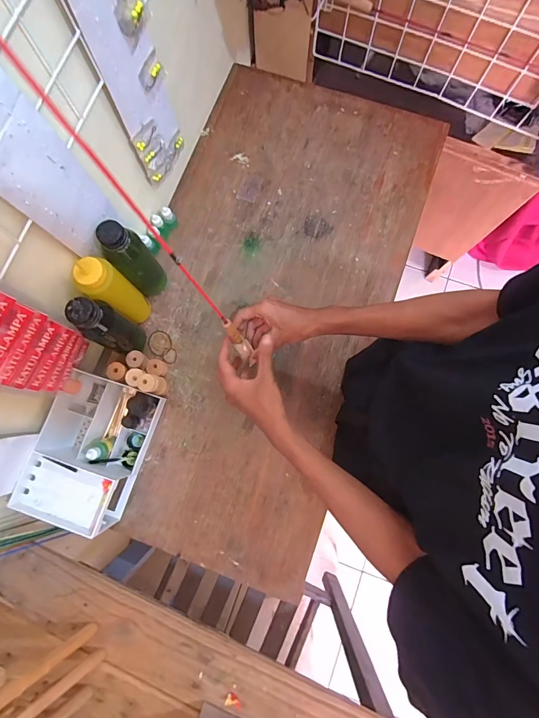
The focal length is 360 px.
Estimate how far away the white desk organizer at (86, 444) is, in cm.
60.9
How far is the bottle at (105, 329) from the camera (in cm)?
59.4
